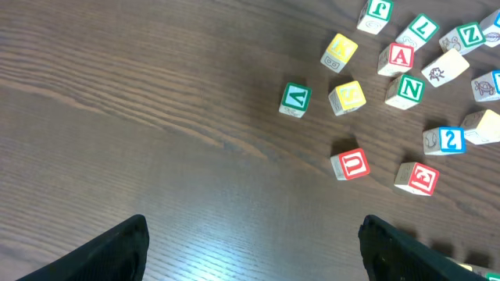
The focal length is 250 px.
the wooden cube @ (417, 176) depth value (mm) = 286
camera-to-yellow block @ (342, 47) distance (mm) = 309
grip width for the yellow block @ (342, 47) (mm) = 29
the wooden cube @ (417, 176) to the yellow block @ (342, 47) straight line (mm) = 175
